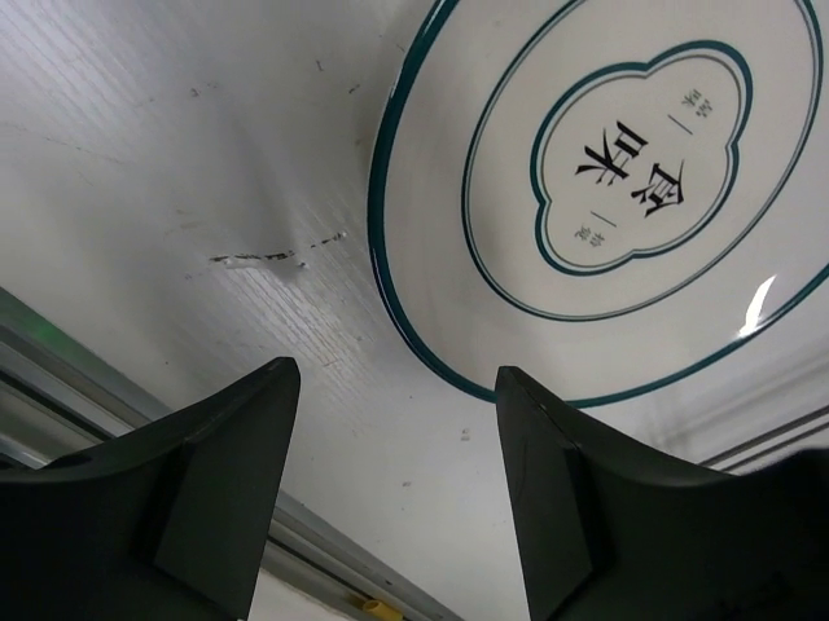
the plate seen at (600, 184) lateral side relative to the gripper: Right.
forward distance from the jaw tips along the tool axis to the plate: 2.0 inches.
